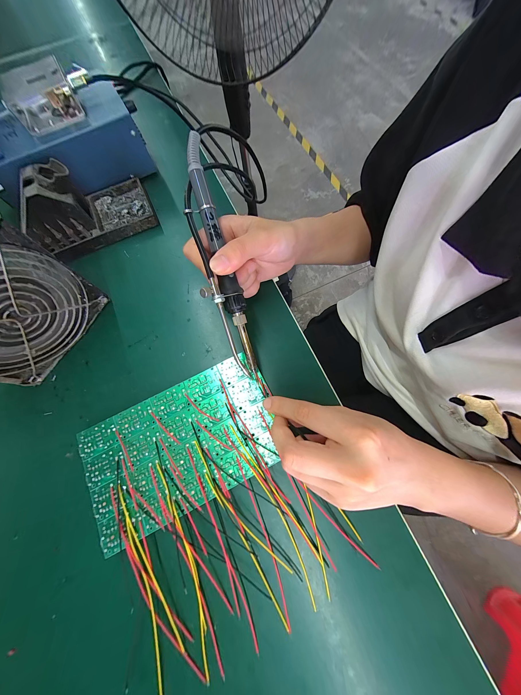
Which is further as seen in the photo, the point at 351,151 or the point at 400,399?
the point at 351,151

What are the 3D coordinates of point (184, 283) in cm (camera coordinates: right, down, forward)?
(-8.9, -7.5, 26.3)

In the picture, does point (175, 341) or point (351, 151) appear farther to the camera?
point (351, 151)

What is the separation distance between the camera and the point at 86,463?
195 mm

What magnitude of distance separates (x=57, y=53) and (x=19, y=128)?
43.4 centimetres

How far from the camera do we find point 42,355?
22.1 centimetres

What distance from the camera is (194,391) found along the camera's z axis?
211 mm

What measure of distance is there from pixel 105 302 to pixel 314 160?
1.651 metres

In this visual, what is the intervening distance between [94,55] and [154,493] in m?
0.803

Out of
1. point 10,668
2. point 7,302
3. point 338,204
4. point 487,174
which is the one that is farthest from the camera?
point 338,204

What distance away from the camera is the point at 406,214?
23.1cm

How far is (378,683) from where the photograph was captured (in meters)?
0.158

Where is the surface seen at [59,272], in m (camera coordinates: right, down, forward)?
(-0.181, -0.067, 0.200)

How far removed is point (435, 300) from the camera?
0.213 meters

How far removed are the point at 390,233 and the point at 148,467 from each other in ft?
1.143

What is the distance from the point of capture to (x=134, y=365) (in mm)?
237

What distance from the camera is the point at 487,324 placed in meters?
0.180

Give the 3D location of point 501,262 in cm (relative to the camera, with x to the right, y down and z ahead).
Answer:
(16.2, -5.7, 14.9)

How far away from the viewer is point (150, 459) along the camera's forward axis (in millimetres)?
194

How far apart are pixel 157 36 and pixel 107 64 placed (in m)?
0.209

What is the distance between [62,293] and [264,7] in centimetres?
53.3

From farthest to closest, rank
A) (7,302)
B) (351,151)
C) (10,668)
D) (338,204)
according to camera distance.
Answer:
1. (351,151)
2. (338,204)
3. (10,668)
4. (7,302)
